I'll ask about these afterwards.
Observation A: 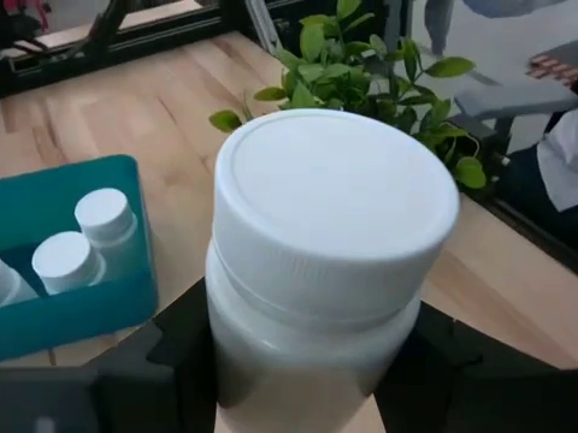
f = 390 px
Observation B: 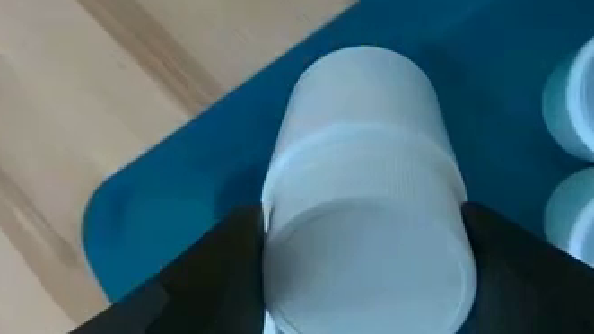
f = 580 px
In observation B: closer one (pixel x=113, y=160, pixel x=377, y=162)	pixel x=377, y=162
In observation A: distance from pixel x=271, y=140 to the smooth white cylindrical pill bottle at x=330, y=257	23 mm
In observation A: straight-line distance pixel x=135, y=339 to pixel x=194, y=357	11 mm
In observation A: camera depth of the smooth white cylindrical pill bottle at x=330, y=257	47 mm
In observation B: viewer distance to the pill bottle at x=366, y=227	88 mm
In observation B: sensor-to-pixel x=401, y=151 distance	99 mm
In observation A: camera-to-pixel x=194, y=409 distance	70 mm
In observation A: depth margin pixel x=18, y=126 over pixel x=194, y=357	371 mm
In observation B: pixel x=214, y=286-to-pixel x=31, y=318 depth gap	190 mm
